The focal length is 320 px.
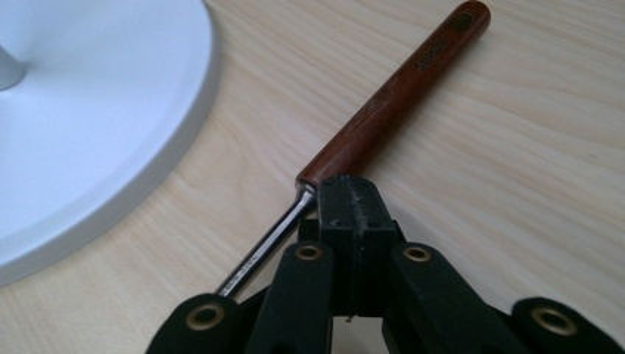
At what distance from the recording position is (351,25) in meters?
0.174

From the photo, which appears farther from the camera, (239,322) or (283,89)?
(283,89)

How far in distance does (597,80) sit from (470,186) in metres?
0.082

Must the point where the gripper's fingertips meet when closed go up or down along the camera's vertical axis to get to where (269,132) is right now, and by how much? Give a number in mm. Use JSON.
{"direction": "up", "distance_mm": 27}

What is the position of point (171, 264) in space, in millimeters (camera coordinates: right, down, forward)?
(-53, 33, 120)

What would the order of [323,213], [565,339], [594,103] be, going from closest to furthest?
[565,339], [323,213], [594,103]

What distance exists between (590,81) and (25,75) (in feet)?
0.885

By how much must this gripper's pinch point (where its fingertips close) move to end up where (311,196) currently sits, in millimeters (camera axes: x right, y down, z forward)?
(-9, 0, -15)

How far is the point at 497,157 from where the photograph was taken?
0.419 ft

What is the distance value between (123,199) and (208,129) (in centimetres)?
4.7

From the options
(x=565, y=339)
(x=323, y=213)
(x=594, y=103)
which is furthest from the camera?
(x=594, y=103)

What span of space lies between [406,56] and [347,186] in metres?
0.099

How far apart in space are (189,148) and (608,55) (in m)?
0.196

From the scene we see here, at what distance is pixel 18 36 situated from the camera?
0.584 feet

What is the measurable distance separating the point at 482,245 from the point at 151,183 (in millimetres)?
130

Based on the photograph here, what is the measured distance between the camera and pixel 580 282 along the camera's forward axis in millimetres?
103

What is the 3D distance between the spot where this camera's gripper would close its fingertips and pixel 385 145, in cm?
3.6

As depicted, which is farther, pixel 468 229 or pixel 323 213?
pixel 468 229

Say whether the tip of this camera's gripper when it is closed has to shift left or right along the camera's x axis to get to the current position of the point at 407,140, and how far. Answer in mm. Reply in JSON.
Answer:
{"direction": "right", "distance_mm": 32}

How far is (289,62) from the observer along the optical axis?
16.5 centimetres

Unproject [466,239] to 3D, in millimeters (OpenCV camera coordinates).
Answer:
(55, 22, 114)

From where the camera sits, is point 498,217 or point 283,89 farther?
point 283,89

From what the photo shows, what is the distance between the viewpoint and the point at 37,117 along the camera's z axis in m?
0.147

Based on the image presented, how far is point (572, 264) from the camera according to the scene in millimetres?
106

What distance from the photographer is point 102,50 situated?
0.166 meters

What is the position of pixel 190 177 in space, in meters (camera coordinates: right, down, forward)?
(-0.052, 0.000, 0.137)

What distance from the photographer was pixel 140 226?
0.128 metres
